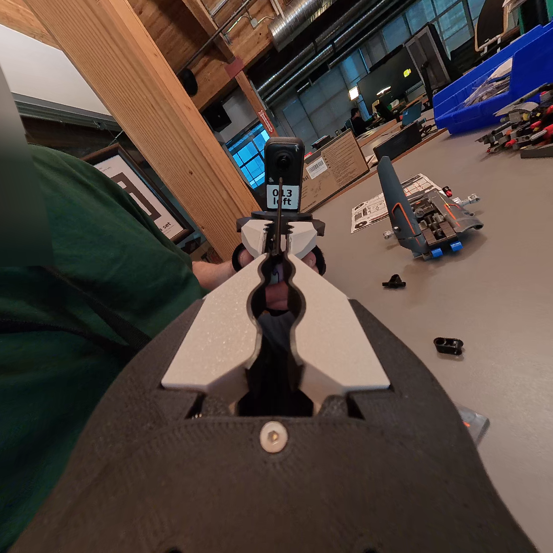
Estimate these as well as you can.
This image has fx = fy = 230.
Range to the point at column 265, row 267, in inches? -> Close to 4.7 in.
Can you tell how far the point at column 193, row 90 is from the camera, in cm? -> Somewhere near 447.0 cm.
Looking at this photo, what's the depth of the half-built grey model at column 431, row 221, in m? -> Depth: 0.264 m.
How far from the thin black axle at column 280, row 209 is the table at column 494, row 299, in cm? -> Roughly 17.1 cm in a straight line.
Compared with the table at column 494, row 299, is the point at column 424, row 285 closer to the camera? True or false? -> false
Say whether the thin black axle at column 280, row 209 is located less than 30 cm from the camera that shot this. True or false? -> true
